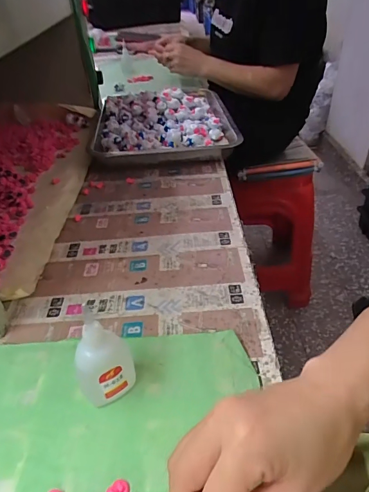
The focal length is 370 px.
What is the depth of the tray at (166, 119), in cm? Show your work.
Opposite edges: (90, 147), (242, 138)
True size ≈ 29.6 cm
Size in pixels = √((242 − 90)² + (147 − 138)²) = 152 px
Depth = focal length × true size / size in pixels = 370 × 29.6 / 152 = 72.1 cm
